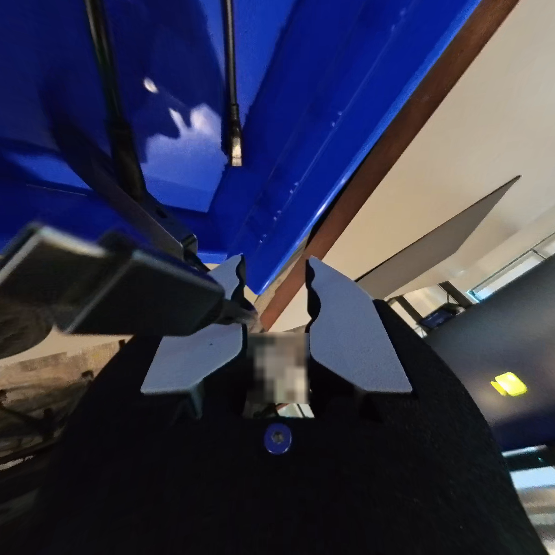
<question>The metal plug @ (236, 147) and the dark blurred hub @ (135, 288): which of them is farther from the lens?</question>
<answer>I'd go with the metal plug.</answer>
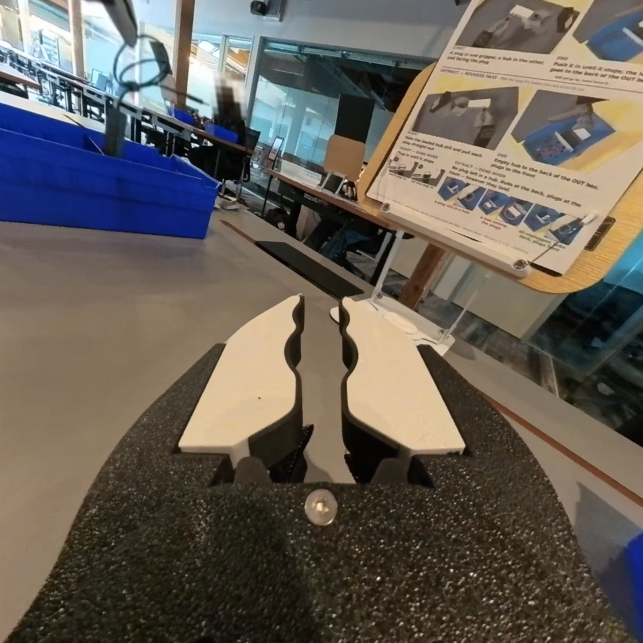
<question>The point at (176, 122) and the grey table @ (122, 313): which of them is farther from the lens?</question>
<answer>I'd go with the point at (176, 122).</answer>
